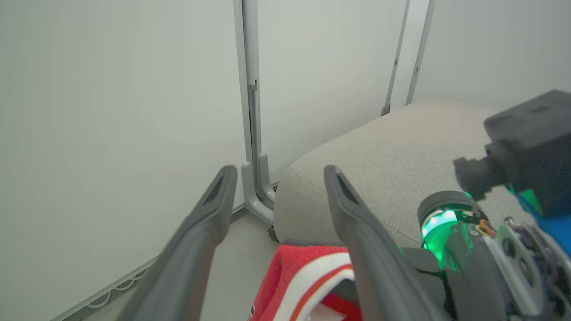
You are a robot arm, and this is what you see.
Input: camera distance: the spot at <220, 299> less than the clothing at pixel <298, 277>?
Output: no
